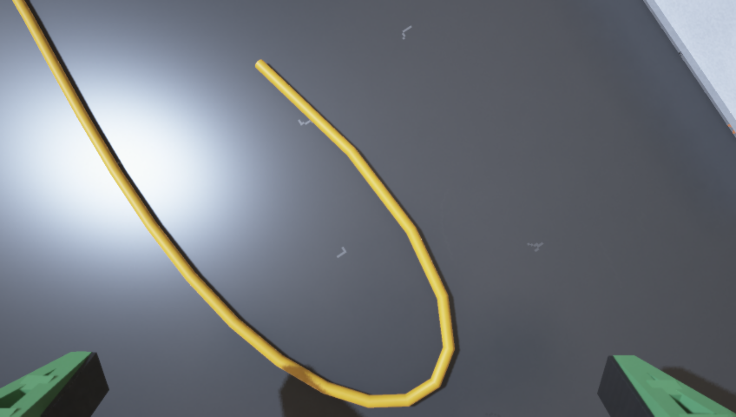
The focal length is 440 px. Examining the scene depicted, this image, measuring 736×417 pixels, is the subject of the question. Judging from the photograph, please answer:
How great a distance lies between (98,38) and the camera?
14.2 centimetres

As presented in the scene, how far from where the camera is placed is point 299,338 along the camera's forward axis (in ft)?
0.413

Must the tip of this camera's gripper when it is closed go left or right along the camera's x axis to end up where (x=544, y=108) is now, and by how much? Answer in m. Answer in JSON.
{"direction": "right", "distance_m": 0.055}

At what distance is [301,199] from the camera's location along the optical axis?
13.1cm

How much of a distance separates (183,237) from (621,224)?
5.02 inches

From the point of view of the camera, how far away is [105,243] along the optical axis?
0.134 meters

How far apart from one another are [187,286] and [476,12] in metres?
0.120

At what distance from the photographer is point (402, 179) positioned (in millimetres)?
129

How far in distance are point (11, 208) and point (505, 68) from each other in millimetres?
159

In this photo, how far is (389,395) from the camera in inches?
4.72

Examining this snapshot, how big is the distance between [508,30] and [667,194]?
0.066 metres

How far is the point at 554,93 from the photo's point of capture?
5.06 inches

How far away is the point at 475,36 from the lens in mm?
132

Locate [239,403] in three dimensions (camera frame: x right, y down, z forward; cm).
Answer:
(-3.7, 5.6, 12.5)

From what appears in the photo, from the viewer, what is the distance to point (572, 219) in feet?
0.406

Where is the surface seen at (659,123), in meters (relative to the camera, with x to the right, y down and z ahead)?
(0.083, -0.024, 0.125)

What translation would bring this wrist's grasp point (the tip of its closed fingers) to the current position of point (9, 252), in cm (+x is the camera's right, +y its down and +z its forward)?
(-10.8, -1.8, 5.0)

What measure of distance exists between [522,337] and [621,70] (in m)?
0.082

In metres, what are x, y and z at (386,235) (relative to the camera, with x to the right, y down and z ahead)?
(0.005, 0.008, 0.127)

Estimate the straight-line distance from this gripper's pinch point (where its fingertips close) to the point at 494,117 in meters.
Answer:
0.084

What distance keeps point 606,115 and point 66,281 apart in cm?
16.8
